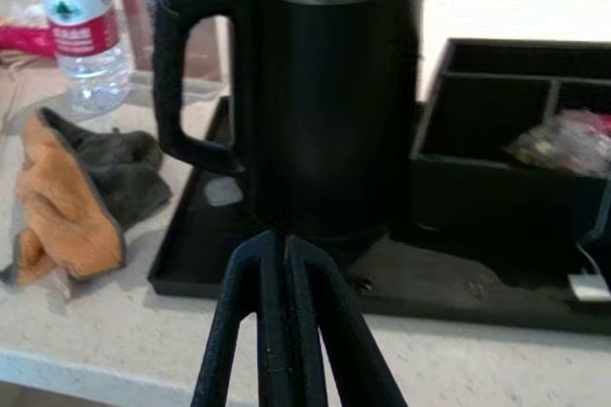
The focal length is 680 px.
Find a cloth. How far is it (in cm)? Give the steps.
Location: (92, 189)
Opposite edges: (16, 194), (145, 218)
Apparent size = √((145 - 16)² + (218 - 194)²) = 131 px
Real size ≈ 10.0 cm
Distance from the camera = focal length · real size / apparent size = 680 · 10.0 / 131 = 51.9 cm
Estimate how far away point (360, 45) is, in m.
0.402
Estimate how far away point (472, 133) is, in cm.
50.4
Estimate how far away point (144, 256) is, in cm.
51.5
